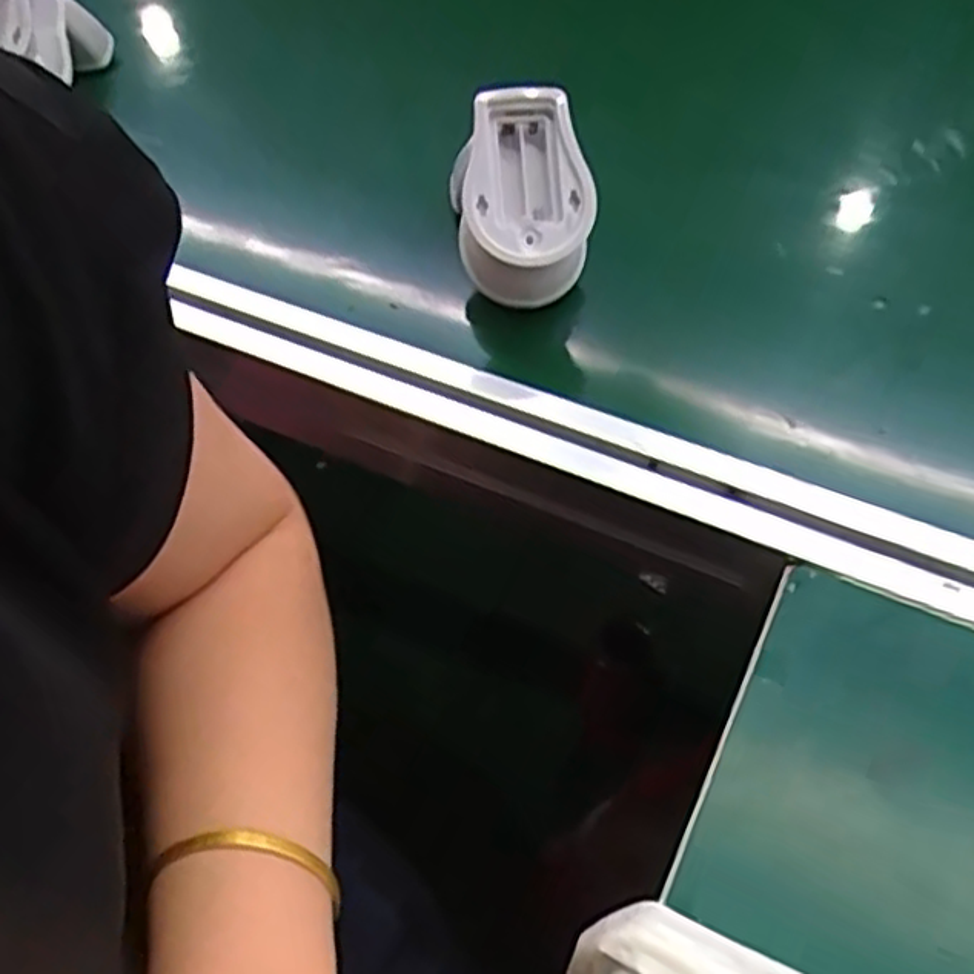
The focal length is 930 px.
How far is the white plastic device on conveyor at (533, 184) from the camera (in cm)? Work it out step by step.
Endpoints: (499, 88), (540, 308)
True size ≈ 11.2 cm
Size in the image = √((540 − 499)² + (308 − 88)²) = 224 px
Depth = focal length × true size ÷ size in the image = 930 × 11.2 ÷ 224 = 46.5 cm
